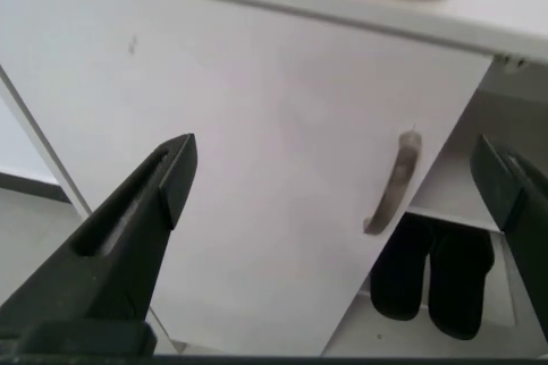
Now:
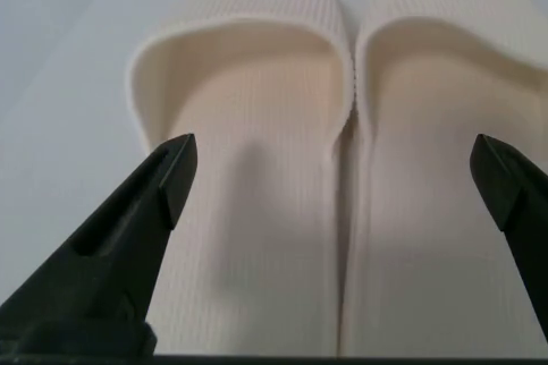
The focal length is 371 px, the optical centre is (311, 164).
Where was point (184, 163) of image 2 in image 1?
on the gripper
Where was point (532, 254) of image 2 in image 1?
on the gripper
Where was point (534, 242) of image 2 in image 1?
on the gripper
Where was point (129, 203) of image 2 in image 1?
on the gripper
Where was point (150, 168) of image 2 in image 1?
on the gripper
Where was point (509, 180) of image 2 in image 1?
on the gripper
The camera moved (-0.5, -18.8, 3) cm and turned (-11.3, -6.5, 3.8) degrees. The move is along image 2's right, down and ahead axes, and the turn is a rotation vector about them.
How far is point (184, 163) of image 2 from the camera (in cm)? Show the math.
In image 1: it moves with the camera, so can't triangulate
Estimated depth ≈ 11.2 cm
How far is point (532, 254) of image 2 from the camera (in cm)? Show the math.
In image 1: it moves with the camera, so can't triangulate
Estimated depth ≈ 9.1 cm
